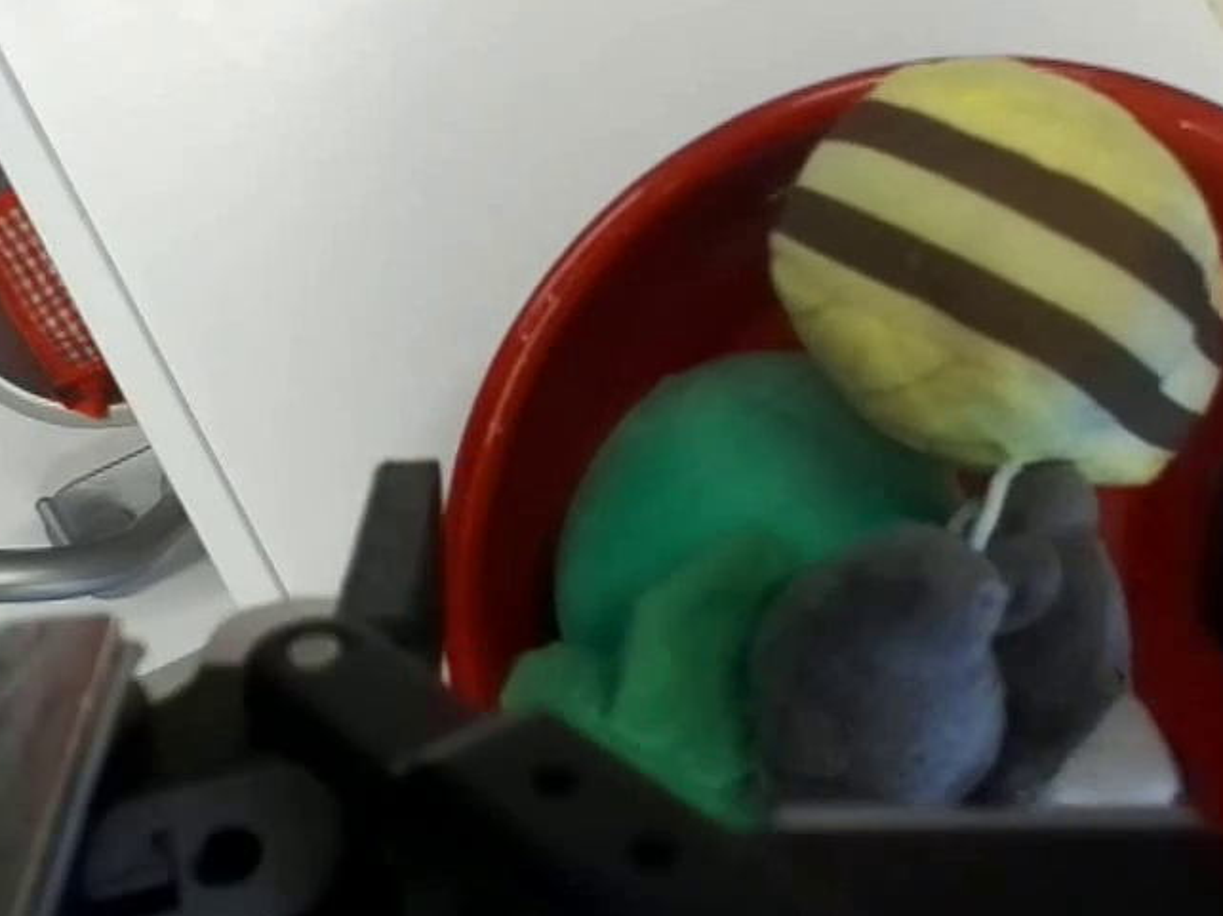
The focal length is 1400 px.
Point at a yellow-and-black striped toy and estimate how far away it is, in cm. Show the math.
Pixel: (999, 254)
Edges: (945, 455), (1070, 80)
Size in pixels = sqrt((1070 - 945)^2 + (455 - 80)^2) = 395 px
True size ≈ 4.9 cm
Distance = focal length * true size / size in pixels = 1400 * 4.9 / 395 = 17.4 cm
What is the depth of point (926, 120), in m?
0.170
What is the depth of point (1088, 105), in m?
0.173
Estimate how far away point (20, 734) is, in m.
0.102
